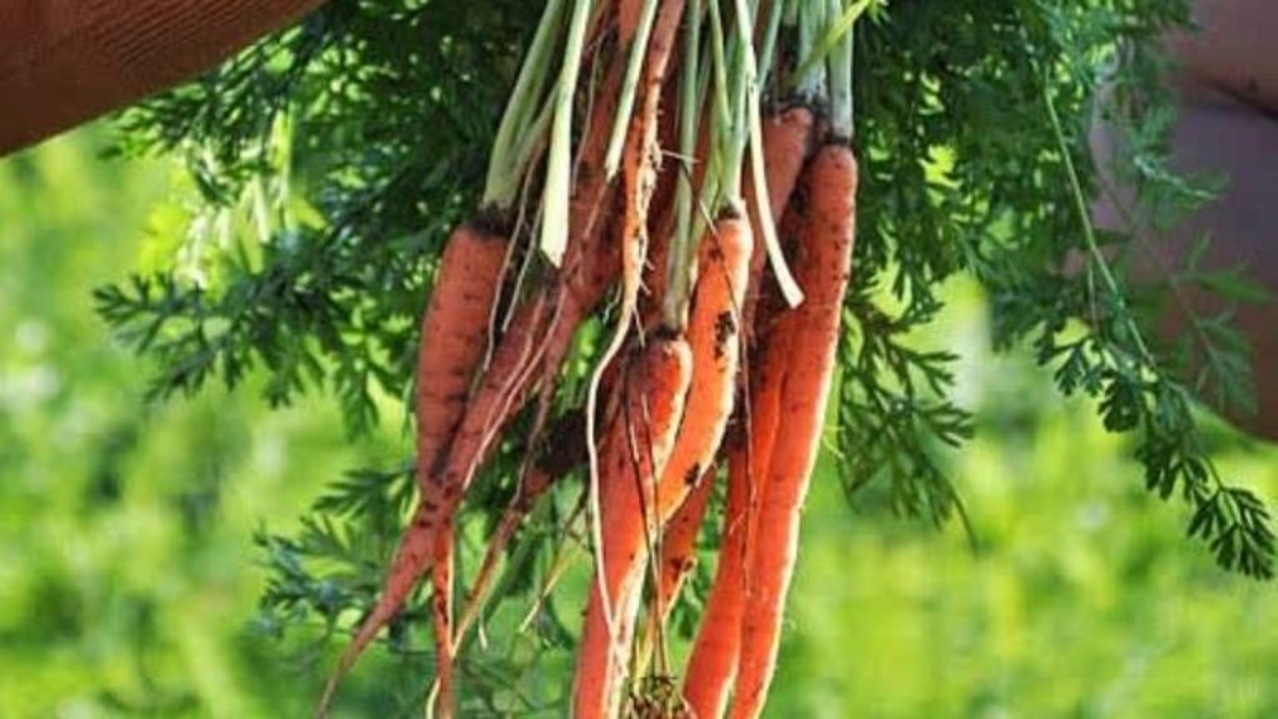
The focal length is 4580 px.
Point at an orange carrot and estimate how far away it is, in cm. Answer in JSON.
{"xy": [443, 390], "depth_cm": 141.2}
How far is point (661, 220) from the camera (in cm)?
141.0
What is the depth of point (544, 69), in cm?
138.7
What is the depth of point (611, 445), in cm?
140.0
